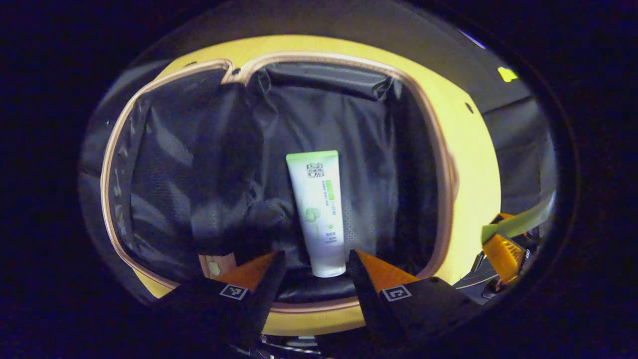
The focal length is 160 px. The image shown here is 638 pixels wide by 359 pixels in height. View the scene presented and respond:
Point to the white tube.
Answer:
(318, 212)

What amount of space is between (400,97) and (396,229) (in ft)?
0.660

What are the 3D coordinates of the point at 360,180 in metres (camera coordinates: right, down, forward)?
(0.048, -0.002, 0.181)

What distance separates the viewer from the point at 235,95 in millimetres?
103

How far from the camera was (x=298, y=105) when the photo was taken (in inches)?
6.89

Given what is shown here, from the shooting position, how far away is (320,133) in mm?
176

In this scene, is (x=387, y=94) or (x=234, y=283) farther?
(x=387, y=94)

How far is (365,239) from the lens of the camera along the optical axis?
0.582 ft

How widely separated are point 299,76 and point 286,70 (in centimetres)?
1.8

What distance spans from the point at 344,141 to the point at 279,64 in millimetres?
133

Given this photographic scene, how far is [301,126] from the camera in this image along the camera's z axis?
17.5 centimetres

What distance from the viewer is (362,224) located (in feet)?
0.585

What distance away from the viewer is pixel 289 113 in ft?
0.570

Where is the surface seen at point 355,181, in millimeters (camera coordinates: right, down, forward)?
(42, -1, 180)

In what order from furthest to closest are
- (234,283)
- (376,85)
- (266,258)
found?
(376,85) → (266,258) → (234,283)

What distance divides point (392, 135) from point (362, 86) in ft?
0.279

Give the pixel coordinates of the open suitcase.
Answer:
[451,169]

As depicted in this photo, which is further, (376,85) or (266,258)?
(376,85)

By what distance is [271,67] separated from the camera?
13.2 centimetres
